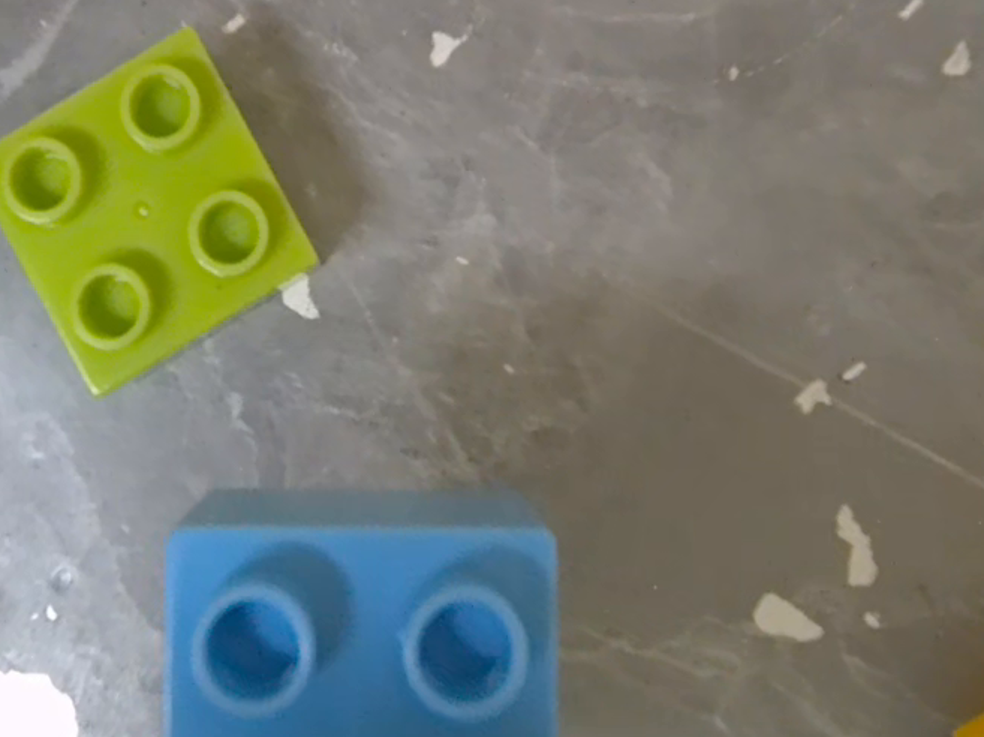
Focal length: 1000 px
(1) Counting pixel rows from the top of the image, which of the blue brick at pixel (364, 619) or the square lime-green brick at pixel (146, 213) has the higher row index?
Solution: the blue brick
(2) Suppose the robot picks up the square lime-green brick at pixel (146, 213), then the blue brick at pixel (364, 619). Which way does its hand move between the picks, left or right?
Solution: right
(3) To slide the square lime-green brick at pixel (146, 213) toward the blue brick at pixel (364, 619), which way should I push it, right or left, from the camera's view?
Solution: right
(4) In a camera coordinate system whose z axis points into the scene, would the blue brick at pixel (364, 619) sit at a lower z than the square lime-green brick at pixel (146, 213)?
Solution: yes
(5) Which of the blue brick at pixel (364, 619) or the square lime-green brick at pixel (146, 213) survives longer if the picture is cropped downward from its top?
Solution: the blue brick
